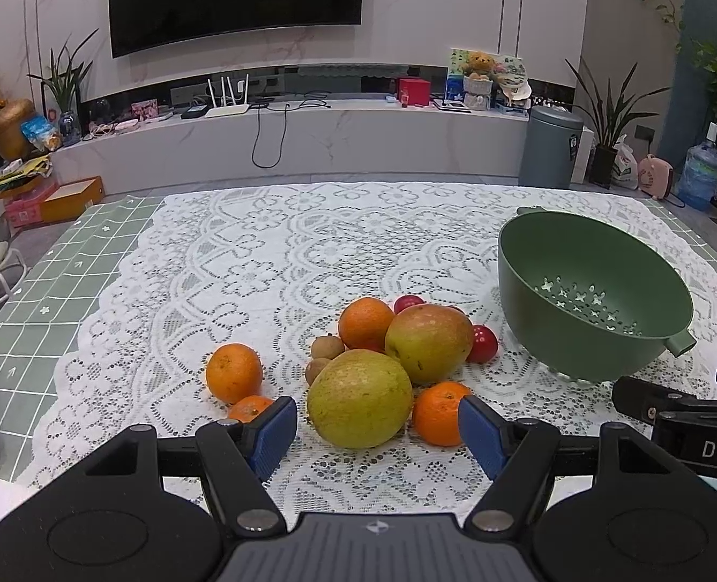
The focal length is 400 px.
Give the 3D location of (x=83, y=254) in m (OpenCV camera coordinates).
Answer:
(-0.403, -0.058, 0.483)

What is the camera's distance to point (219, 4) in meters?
1.41

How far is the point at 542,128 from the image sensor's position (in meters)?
1.52

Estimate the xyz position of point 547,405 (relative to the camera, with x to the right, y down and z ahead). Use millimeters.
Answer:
(153, 92, 288)

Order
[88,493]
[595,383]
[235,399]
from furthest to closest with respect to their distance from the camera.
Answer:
1. [595,383]
2. [235,399]
3. [88,493]

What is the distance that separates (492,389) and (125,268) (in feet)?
1.46

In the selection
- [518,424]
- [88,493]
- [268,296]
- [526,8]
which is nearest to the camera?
[88,493]

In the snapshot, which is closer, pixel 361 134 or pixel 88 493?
pixel 88 493

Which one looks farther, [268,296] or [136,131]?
[136,131]

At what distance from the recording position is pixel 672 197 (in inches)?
75.16

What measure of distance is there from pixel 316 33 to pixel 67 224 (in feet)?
4.89

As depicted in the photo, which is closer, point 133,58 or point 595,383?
point 595,383

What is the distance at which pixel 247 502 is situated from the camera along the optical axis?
0.07m

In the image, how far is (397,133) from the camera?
5.606 ft

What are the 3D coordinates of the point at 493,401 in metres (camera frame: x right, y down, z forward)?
(0.107, 0.087, 0.296)

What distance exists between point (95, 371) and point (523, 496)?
14.65 inches

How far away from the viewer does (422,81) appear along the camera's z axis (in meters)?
1.71

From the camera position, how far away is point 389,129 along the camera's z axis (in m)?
1.70

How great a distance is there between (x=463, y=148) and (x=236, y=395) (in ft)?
5.79

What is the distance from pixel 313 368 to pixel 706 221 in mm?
2558

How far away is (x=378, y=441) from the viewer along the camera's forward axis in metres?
0.24

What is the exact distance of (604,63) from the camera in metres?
1.66

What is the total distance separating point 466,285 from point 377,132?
4.798 ft
